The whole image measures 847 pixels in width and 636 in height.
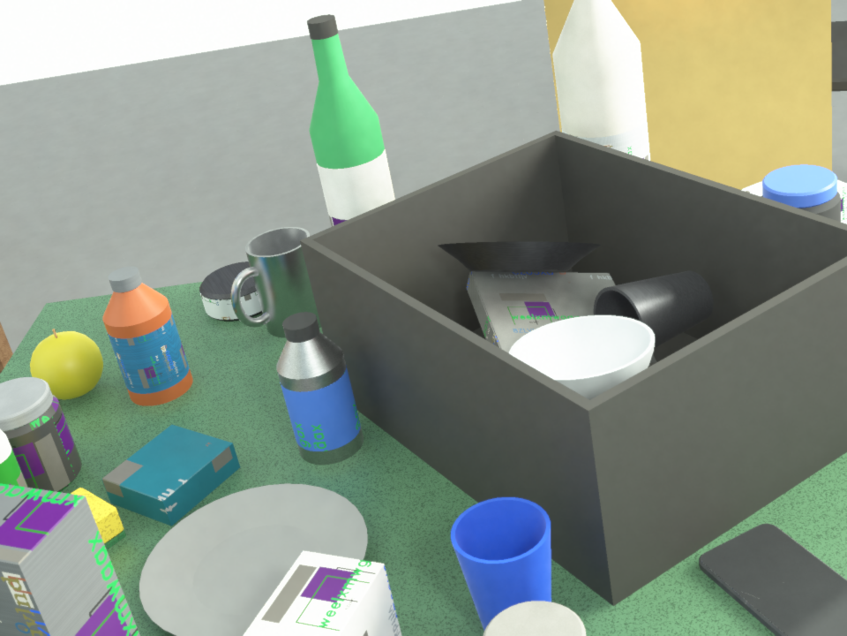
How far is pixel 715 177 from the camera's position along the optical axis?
2588 millimetres

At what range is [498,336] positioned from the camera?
3.412ft

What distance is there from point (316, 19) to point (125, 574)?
589 millimetres

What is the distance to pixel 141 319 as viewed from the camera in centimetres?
116.1

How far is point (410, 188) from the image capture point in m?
3.72

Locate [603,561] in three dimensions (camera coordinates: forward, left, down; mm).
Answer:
(835, -127, 171)

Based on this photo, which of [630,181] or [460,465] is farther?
[630,181]

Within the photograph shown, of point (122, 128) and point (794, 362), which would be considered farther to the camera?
point (122, 128)

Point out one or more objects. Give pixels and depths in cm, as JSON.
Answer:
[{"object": "mug", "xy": [276, 279], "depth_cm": 124.3}, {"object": "box", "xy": [171, 474], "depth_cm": 104.0}]

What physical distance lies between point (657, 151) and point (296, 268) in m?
1.50

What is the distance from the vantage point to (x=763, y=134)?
2535 millimetres

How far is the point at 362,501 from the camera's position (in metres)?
1.01

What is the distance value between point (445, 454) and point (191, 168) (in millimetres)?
3405

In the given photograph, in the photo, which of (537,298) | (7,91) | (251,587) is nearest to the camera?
(251,587)

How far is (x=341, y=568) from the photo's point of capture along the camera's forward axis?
820 mm

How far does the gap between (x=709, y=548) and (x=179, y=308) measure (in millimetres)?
729

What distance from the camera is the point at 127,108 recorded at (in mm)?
4999

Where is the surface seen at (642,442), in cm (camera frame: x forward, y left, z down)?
(80.9, -14.9, 8.4)
